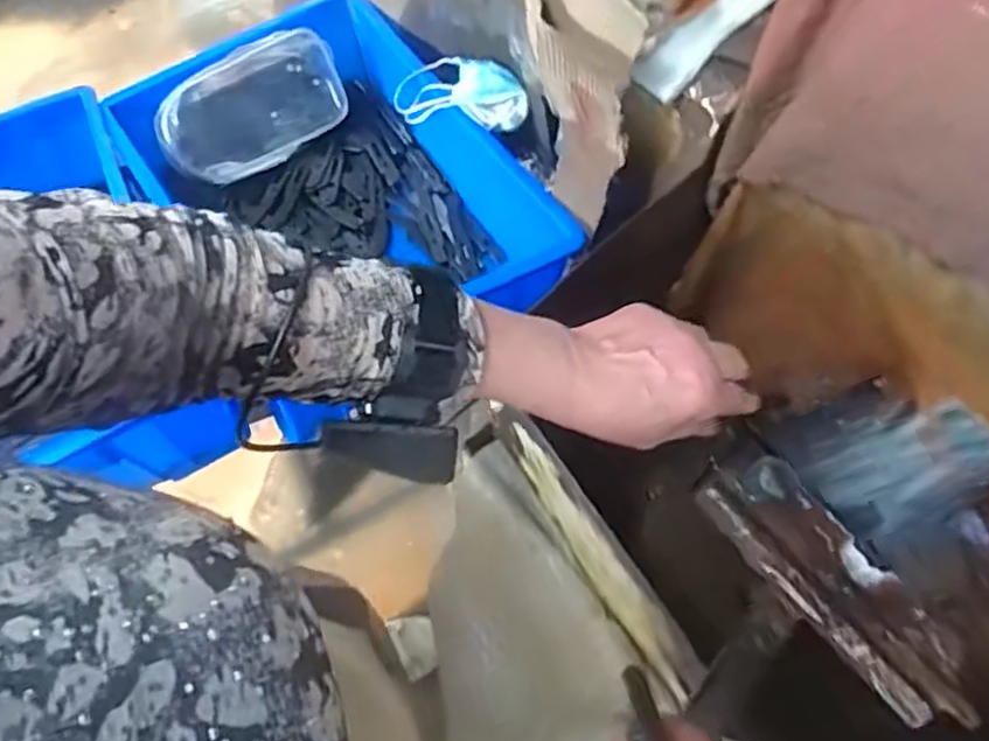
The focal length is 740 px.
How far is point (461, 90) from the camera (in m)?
0.684
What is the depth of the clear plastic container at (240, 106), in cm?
79.1
